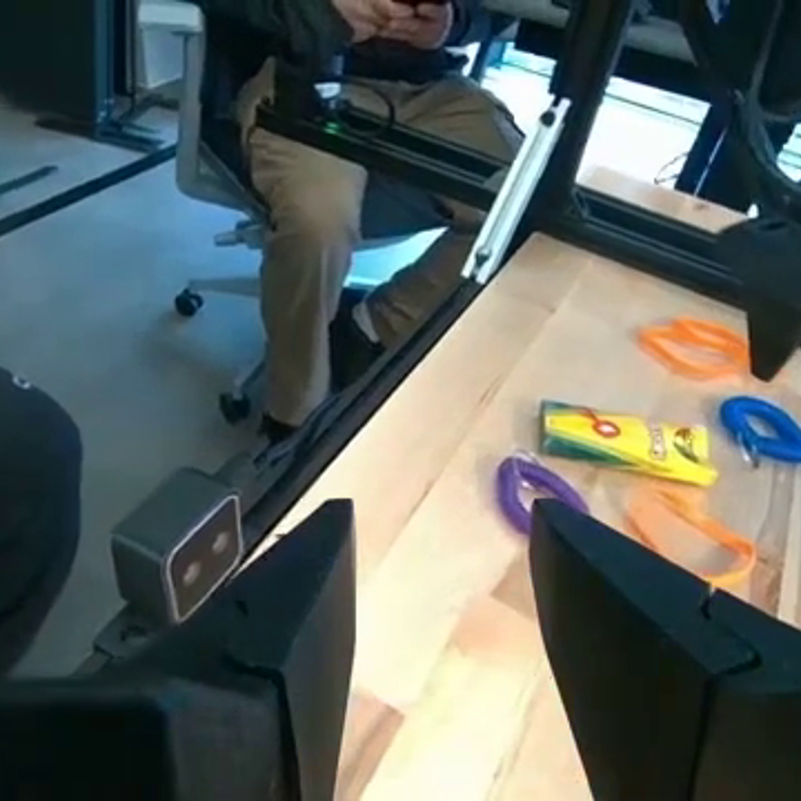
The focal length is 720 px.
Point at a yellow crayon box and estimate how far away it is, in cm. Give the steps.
Location: (619, 441)
Endpoints: (542, 429), (708, 457)
Size in the image = sqrt((708 - 542)^2 + (457 - 429)^2) = 168 px
Actual size: about 9.5 cm
Depth = focal length * actual size / size in the image = 720 * 9.5 / 168 = 40.7 cm
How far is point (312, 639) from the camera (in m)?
0.069
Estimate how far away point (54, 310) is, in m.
1.713
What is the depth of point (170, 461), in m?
1.431
